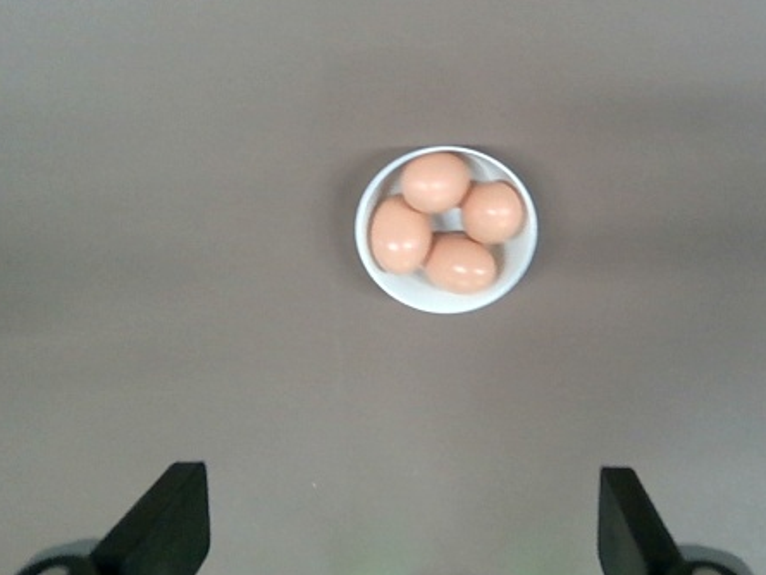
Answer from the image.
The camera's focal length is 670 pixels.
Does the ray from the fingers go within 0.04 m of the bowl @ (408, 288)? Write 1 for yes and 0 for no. 1
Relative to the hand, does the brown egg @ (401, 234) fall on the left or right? Left.
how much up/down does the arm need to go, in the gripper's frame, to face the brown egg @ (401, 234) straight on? Up by 0.029 m.
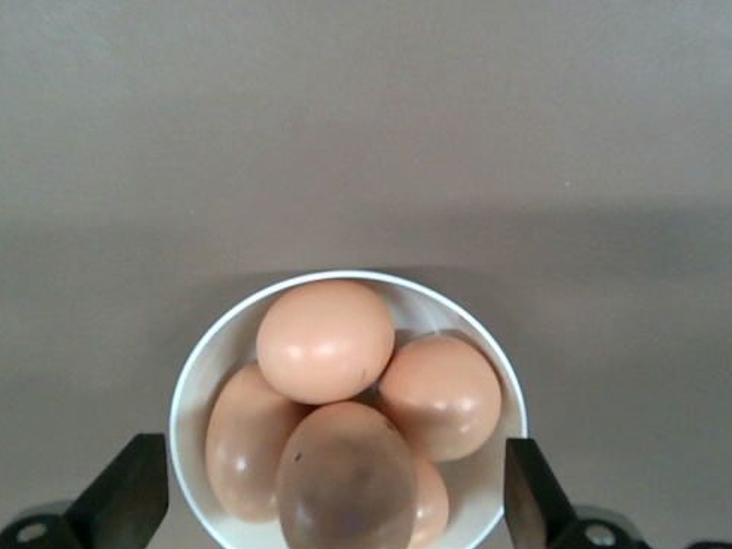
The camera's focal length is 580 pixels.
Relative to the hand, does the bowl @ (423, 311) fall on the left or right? Right.
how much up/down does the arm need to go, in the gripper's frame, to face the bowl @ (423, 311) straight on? Up by 0.029 m.
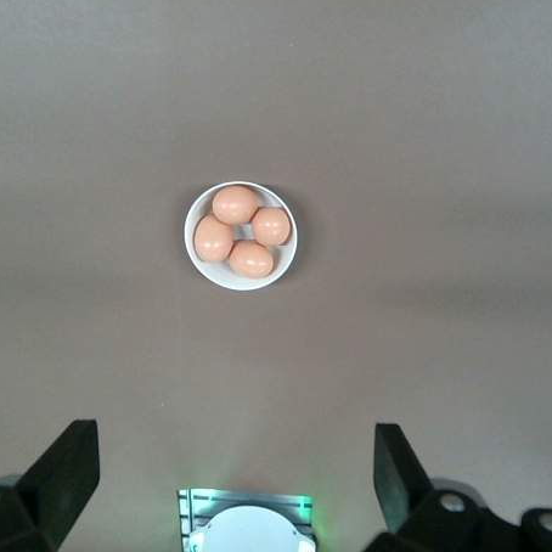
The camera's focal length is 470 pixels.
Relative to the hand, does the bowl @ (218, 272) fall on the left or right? Left.
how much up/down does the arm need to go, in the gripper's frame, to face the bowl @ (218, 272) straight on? Up by 0.006 m.
